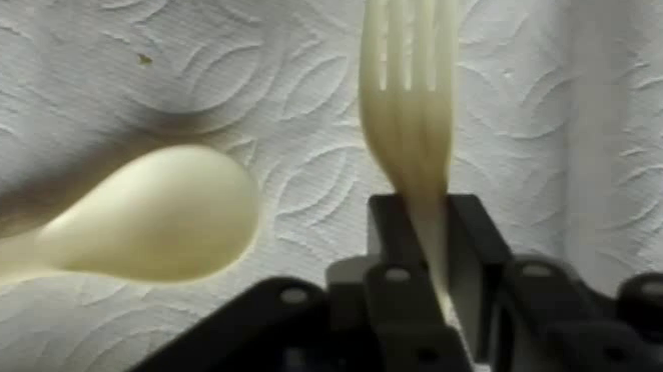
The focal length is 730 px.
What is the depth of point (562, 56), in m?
0.224
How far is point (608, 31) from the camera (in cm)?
21.9
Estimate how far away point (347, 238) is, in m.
0.207
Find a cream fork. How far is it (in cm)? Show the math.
Pixel: (408, 50)
Opposite edges: (360, 100), (454, 106)
Apparent size = sqrt((454 - 360)^2 + (106 - 100)^2) = 94 px
True size: about 2.2 cm
Distance from the camera = focal length * true size / apparent size = 730 * 2.2 / 94 = 17.1 cm
